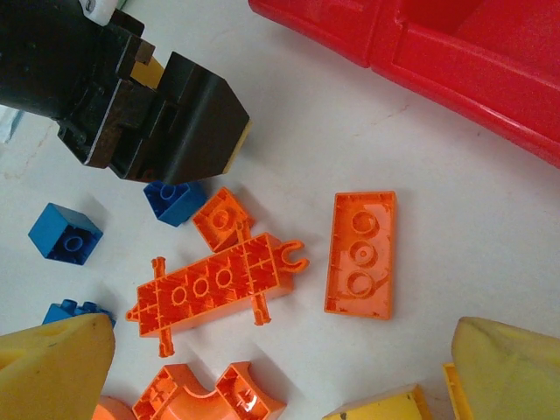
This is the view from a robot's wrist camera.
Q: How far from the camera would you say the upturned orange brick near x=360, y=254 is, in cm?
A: It's about 17.8 centimeters away.
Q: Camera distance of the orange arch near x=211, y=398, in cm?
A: Estimated at 18.5 centimeters.
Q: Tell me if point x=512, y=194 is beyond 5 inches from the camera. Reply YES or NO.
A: YES
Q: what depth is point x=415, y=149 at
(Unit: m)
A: The camera is 0.192 meters from point x=415, y=149.
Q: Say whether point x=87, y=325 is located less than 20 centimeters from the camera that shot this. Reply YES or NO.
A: YES
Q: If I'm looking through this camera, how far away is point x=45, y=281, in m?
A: Around 0.297 meters.
